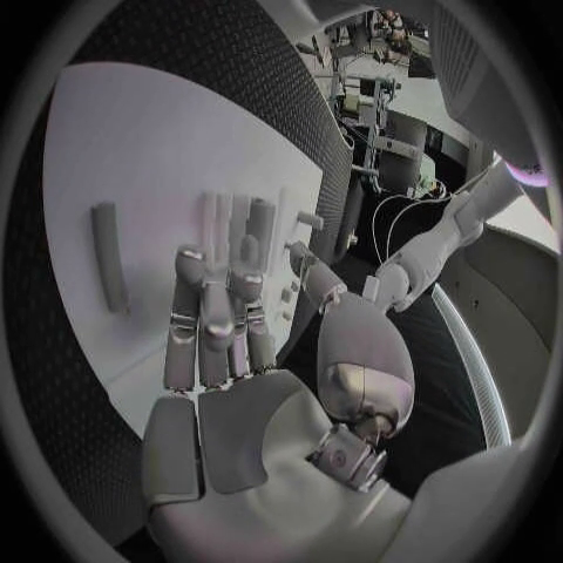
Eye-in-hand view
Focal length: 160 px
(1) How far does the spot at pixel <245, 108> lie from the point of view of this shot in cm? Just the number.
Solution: 10.8
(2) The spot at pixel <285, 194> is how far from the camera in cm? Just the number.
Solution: 20.1
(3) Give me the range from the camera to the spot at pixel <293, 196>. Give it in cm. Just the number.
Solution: 22.4
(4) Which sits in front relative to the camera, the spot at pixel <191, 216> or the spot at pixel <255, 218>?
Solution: spot at pixel <191, 216>
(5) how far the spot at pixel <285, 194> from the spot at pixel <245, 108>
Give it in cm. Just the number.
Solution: 10.6
